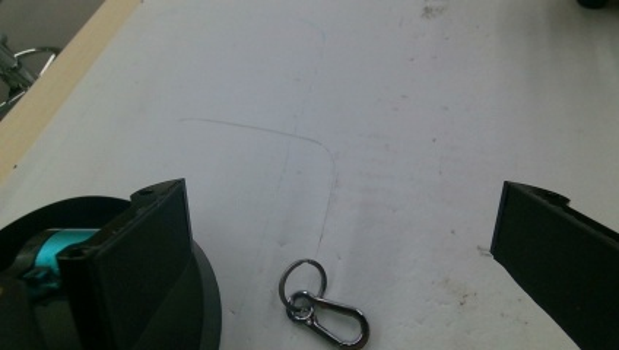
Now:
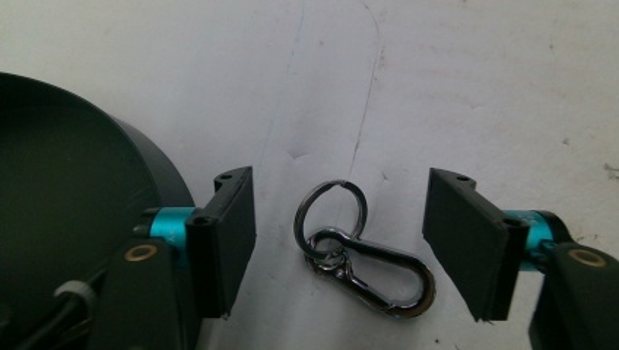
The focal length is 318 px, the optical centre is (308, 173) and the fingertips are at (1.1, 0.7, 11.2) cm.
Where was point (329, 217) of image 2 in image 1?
[303, 284]
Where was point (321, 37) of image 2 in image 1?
[299, 168]
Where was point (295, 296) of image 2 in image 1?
[280, 340]
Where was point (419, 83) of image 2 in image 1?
[360, 197]
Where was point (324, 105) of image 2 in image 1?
[300, 211]
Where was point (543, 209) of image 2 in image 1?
[441, 276]
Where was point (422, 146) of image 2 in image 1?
[362, 237]
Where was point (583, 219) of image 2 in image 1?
[466, 282]
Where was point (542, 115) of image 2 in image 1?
[437, 215]
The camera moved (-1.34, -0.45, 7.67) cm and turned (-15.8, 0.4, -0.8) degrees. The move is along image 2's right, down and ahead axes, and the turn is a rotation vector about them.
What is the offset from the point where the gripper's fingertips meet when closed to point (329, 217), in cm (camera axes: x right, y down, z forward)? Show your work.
Same point in image 1: (303, 284)
Lens distortion: small
Without the rotation = (303, 284) rotated by (15.8, -0.4, 0.8) degrees = (300, 192)
Parallax in x = 300 - 329 = -29 px
Pixels from centre = 300 - 308 = -8 px
Depth = (focal length × move right - pixels from centre × move ahead) / parallax = (318 × (-1.34) - (-8) × 7.67) / (-29) = (-426.12 - (-61.36)) / (-29) = -364.76 / (-29) = 12.6 cm
Right of the camera = (x - centre x) × depth / focal length = (329 - 308) × 12.6 / 318 = 0.8 cm
Down from the camera = (y - centre y) × depth / focal length = (217 - 173) × 12.6 / 318 = 1.7 cm
From the fingertips = (right, down, depth) - fingertips = (0.8, 1.7, 12.6) - (1.1, 0.7, 11.2) = (-0.3, 1.0, 1.4) cm
Is that point where the fingertips would close? maybe
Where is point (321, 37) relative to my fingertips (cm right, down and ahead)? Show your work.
Same point in image 1: (299, 168)
Lens distortion: small
Without the rotation = (299, 168) rotated by (15.8, -0.4, 0.8) degrees = (297, 77)
Parallax in y = 77 - 37 = 40 px
Pixels from centre = 77 - 173 = -96 px
Depth = (focal length × move down - pixels from centre × move ahead) / parallax = (318 × (-0.45) - (-96) × 7.67) / 40 = (-143.1 - (-736.32)) / 40 = 593.22 / 40 = 14.8 cm
Right of the camera = (x - centre x) × depth / focal length = (321 - 308) × 14.8 / 318 = 0.6 cm
Down from the camera = (y - centre y) × depth / focal length = (37 - 173) × 14.8 / 318 = -6.3 cm
From the fingertips = (right, down, depth) - fingertips = (0.6, -6.3, 14.8) - (1.1, 0.7, 11.2) = (-0.5, -7.0, 3.6) cm
Is that point where the fingertips would close? no
